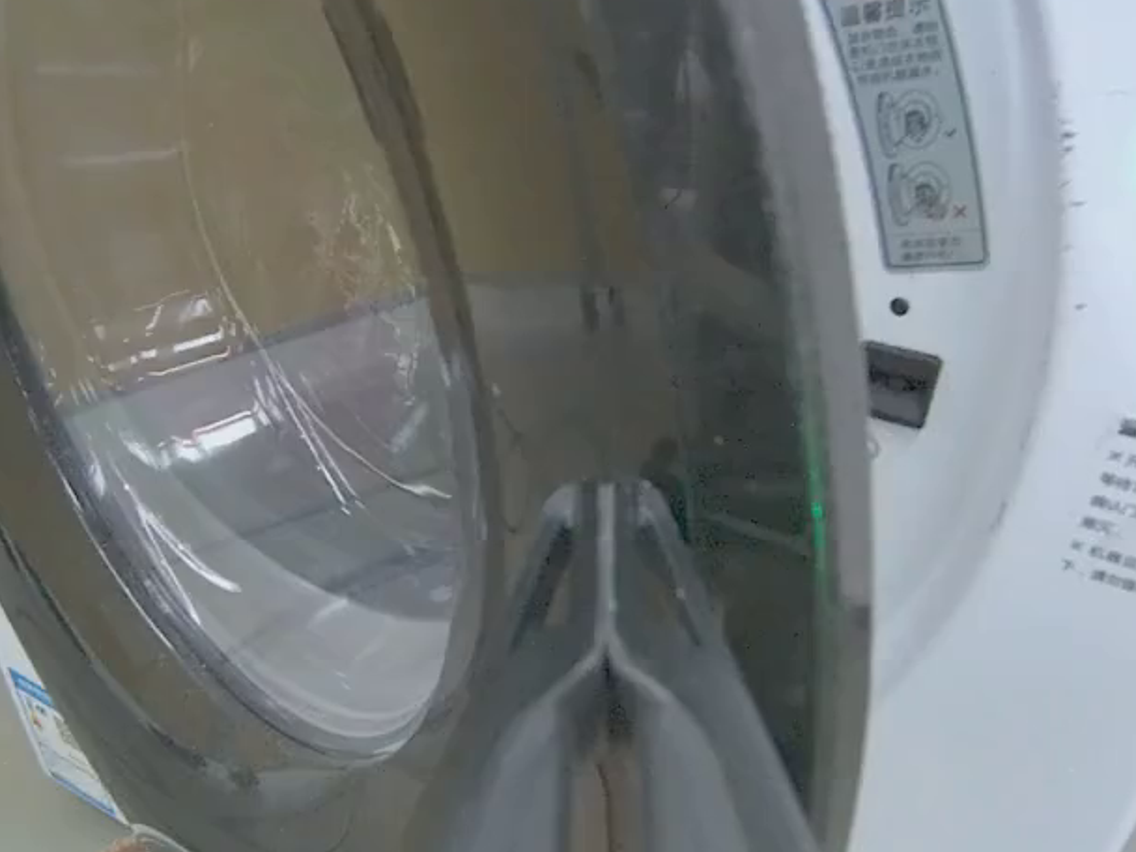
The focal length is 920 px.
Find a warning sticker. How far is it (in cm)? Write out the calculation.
Position in the image: (899, 99)
Edge pixels: (858, 117), (963, 89)
Apparent size = sqrt((963 - 858)^2 + (117 - 89)^2) = 109 px
Actual size: about 2.5 cm
Depth = focal length * actual size / apparent size = 920 * 2.5 / 109 = 21.1 cm
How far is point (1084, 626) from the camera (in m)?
0.24
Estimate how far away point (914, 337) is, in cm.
24.8
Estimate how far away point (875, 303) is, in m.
0.25
